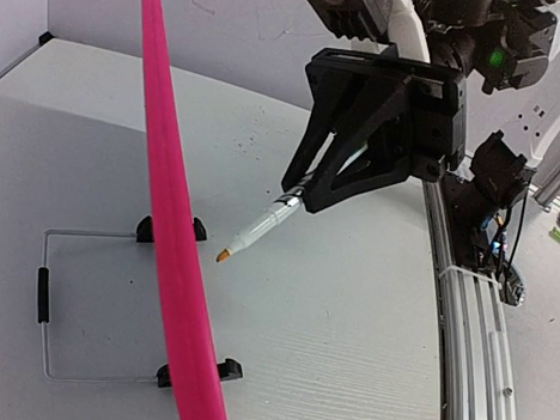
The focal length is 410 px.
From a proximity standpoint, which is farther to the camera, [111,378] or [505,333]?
[505,333]

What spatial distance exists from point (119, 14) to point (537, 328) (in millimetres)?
855

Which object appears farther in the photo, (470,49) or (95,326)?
(95,326)

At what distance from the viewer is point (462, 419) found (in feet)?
1.228

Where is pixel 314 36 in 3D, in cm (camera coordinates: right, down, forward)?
(6.1, -28.4, 63.0)

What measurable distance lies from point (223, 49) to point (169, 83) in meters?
0.648

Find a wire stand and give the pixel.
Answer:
[43,296]

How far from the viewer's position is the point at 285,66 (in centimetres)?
67.5

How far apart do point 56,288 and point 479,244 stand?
55.6 centimetres

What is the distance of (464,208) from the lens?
0.580m

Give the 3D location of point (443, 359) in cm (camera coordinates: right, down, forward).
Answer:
(19.6, 17.1, 43.3)

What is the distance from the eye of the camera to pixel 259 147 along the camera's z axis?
57.5cm

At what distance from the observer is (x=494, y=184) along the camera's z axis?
513 mm

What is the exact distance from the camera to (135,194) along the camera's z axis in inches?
17.68

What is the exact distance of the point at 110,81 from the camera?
582 millimetres

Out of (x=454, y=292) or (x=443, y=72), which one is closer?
(x=443, y=72)

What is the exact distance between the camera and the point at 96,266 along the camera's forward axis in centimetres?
37.2

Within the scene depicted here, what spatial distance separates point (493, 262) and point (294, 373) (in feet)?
1.207
